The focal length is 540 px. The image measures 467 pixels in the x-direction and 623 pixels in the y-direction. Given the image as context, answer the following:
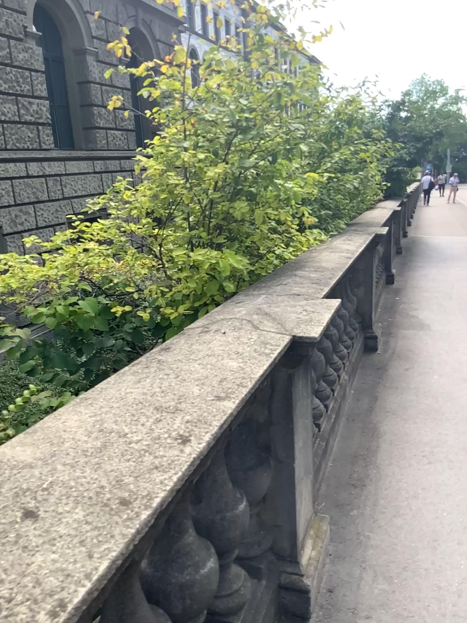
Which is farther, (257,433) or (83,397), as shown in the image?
(257,433)

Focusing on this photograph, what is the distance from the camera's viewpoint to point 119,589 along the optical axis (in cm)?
103

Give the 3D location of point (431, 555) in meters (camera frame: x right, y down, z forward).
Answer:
(0.79, 0.98, 2.17)

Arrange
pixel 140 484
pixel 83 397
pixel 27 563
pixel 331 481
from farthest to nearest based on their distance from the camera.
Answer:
pixel 331 481
pixel 83 397
pixel 140 484
pixel 27 563

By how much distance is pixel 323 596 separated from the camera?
1977 mm

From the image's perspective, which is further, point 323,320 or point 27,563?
point 323,320

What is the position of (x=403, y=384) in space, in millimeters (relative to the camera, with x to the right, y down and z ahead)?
(1248, 539, 3957)

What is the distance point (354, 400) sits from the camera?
3.73 metres

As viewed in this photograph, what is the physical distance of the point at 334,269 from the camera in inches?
103

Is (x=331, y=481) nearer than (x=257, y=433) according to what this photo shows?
No

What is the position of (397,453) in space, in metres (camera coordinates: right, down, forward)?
(0.91, 0.79, 2.97)

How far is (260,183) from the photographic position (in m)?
2.60

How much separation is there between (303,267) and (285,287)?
49 centimetres

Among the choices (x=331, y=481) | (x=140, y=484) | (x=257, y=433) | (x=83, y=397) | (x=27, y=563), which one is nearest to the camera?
(x=27, y=563)

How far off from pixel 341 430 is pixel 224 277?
1.36 metres

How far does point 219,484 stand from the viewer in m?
1.50

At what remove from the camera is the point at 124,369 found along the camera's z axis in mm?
1274

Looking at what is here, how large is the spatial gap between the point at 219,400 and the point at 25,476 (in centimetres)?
42

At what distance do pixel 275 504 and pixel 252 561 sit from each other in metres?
0.22

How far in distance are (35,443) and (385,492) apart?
211cm

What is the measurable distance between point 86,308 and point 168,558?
5.73 feet

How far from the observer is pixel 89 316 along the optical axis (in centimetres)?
279

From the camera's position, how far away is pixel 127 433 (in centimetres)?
94
